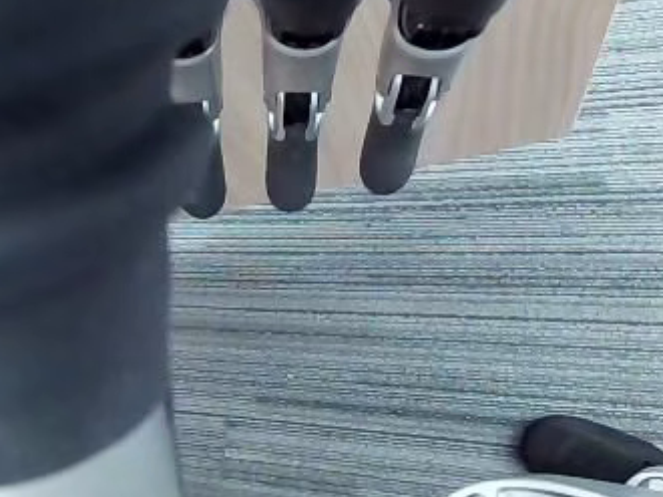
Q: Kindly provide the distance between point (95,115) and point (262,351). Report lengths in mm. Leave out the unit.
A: 605
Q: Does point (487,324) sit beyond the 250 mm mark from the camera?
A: yes
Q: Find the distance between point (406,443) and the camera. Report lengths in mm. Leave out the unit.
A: 581
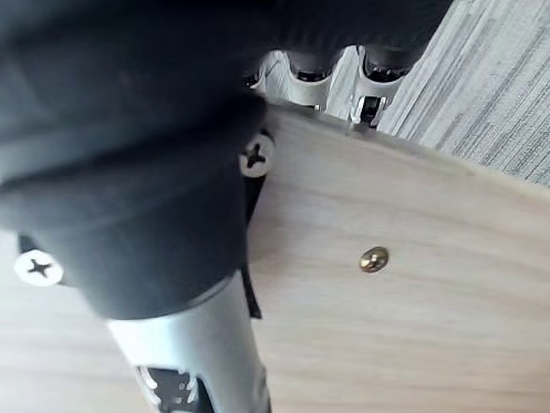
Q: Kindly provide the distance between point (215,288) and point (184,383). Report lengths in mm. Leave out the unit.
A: 22
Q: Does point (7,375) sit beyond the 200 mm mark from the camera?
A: no
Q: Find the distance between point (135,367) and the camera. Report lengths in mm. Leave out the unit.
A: 66
